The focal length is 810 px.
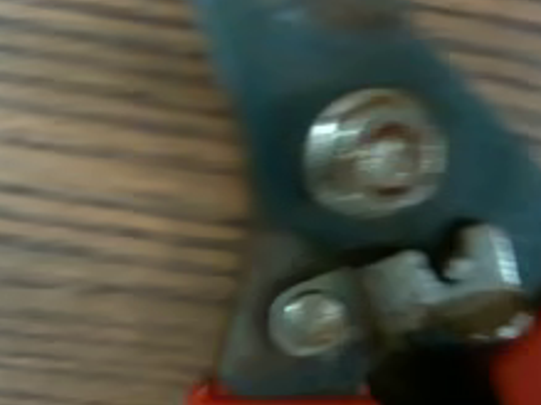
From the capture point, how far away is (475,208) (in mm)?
94

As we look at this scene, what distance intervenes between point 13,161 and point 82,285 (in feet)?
0.053

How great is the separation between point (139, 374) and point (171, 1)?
43 millimetres

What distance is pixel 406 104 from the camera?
0.092 m

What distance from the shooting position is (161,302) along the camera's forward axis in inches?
3.68

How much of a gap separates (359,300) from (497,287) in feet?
0.049

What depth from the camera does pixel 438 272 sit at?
9.3 centimetres

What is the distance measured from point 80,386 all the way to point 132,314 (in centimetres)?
1.1

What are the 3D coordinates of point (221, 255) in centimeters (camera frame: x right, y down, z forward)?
(-0.6, 0.6, 9.4)

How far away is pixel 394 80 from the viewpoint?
9.3 centimetres

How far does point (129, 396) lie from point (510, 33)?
6.0 centimetres

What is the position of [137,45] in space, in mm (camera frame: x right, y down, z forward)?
(-15, -17, 88)

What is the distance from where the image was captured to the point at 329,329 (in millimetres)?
91

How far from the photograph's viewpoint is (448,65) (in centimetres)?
9.4

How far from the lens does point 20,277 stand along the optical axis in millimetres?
90

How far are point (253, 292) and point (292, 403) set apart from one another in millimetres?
13

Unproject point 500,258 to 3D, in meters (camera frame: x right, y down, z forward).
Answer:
(0.025, 0.006, 0.093)

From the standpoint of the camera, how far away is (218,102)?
0.297 feet
